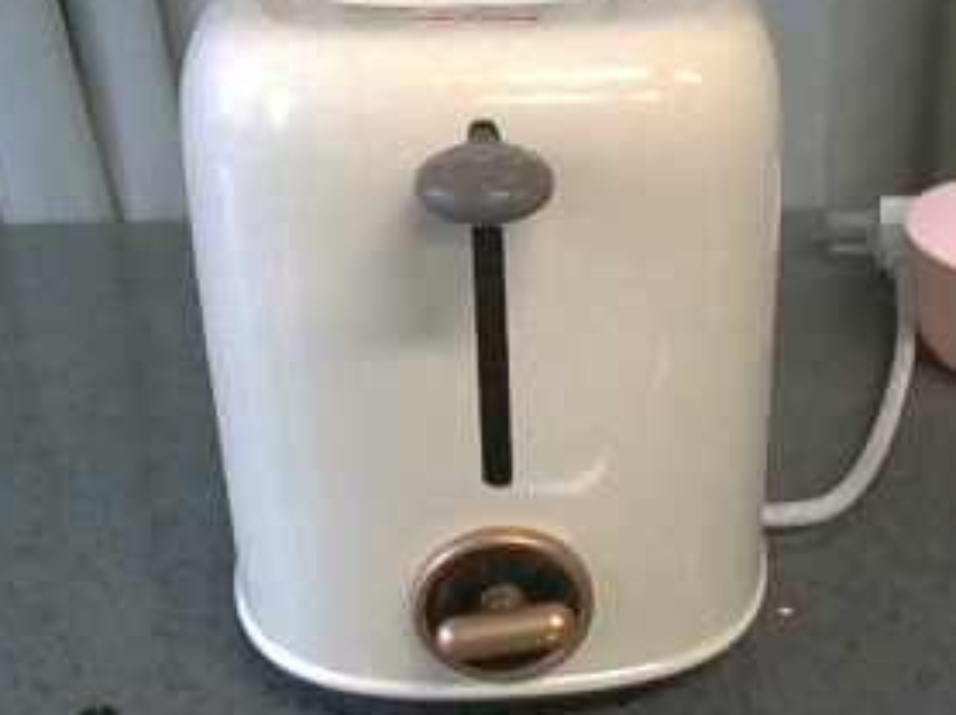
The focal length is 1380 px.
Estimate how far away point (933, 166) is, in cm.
66.1
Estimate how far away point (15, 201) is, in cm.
61.5
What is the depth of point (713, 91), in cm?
25.7
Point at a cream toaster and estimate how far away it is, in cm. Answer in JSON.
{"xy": [483, 201], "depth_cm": 22.9}
